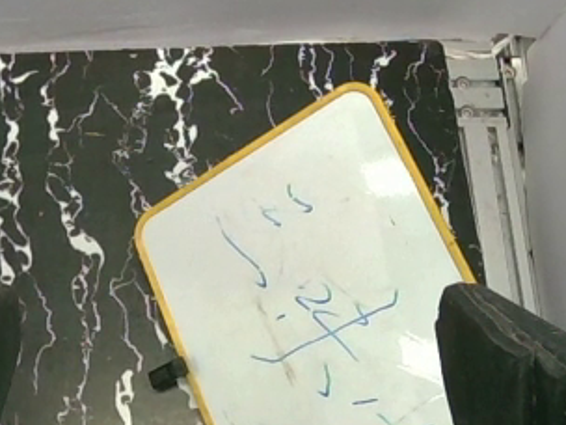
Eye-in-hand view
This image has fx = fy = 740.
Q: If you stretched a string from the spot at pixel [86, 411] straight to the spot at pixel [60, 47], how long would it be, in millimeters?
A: 305 mm
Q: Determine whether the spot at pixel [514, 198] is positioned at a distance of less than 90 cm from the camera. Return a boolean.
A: true
